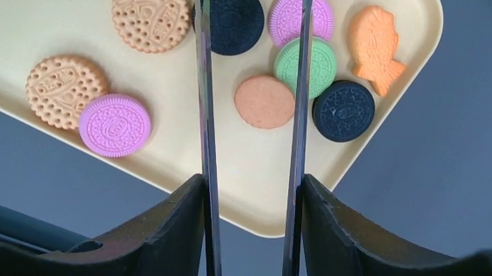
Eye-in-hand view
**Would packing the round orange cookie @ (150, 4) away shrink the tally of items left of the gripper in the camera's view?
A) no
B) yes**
B) yes

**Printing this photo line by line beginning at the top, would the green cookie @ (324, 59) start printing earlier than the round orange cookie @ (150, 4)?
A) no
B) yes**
A) no

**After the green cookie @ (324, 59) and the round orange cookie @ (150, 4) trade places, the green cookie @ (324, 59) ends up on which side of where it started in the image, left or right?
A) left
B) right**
A) left

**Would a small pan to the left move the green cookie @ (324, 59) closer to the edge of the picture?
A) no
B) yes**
B) yes

